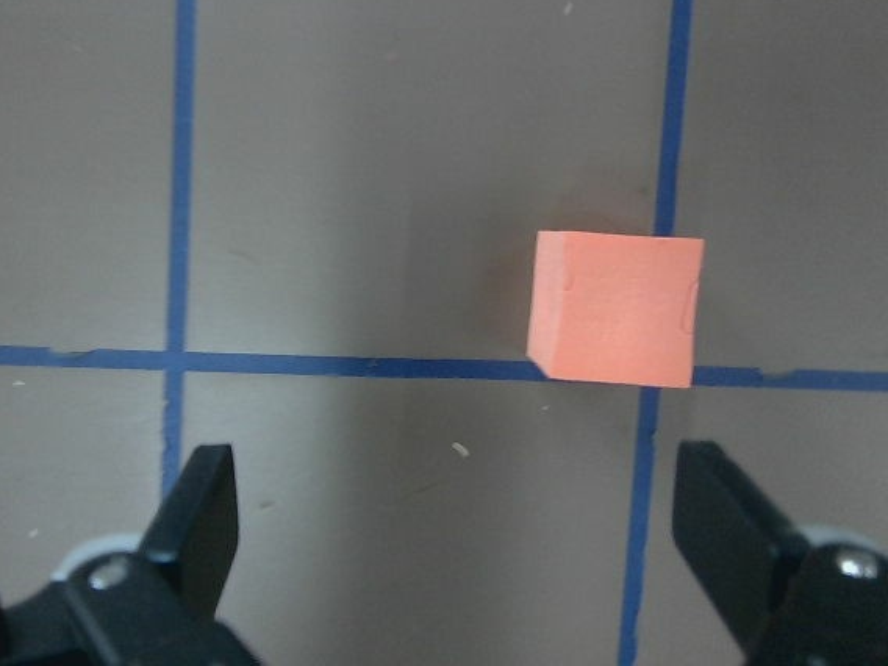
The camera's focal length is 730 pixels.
Prompt: How far up or down in the gripper frame must the TCP shift to be aligned with the orange block? Tell me briefly.
Response: Estimate: 0.004 m up.

Prompt: Camera distance of the orange block? Tell me briefly.
Response: Its depth is about 0.307 m.

